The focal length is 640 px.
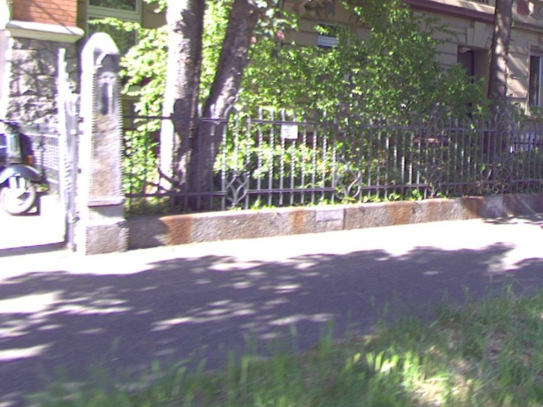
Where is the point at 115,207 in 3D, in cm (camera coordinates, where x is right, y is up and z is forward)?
(-141, -2, 628)

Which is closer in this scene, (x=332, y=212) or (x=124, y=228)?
(x=124, y=228)

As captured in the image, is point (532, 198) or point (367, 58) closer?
point (532, 198)

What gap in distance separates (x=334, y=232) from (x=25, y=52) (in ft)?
19.0

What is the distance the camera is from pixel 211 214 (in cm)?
679

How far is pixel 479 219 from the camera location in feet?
28.0

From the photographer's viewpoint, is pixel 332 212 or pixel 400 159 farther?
pixel 400 159

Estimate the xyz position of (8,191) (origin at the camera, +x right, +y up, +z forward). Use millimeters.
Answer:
(-3037, 162, 8167)

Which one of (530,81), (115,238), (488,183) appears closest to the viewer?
(115,238)

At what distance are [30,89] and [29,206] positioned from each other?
2724mm

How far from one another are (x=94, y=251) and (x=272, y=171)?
2.47 meters

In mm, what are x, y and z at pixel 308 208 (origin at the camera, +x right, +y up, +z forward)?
(440, -51, 7373)

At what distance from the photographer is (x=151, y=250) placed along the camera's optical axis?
6.33 meters

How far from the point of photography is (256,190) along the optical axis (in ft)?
23.9

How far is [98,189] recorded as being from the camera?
618 centimetres

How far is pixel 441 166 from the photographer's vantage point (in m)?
9.91

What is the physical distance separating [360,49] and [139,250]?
6.91m

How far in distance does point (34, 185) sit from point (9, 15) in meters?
3.23

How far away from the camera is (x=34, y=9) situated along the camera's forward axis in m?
10.3

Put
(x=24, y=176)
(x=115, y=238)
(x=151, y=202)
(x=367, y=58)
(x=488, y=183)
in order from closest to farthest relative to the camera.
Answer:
1. (x=115, y=238)
2. (x=151, y=202)
3. (x=24, y=176)
4. (x=488, y=183)
5. (x=367, y=58)

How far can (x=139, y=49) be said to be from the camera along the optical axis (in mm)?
9305

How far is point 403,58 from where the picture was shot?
11.1 meters

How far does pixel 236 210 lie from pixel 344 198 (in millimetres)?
1504
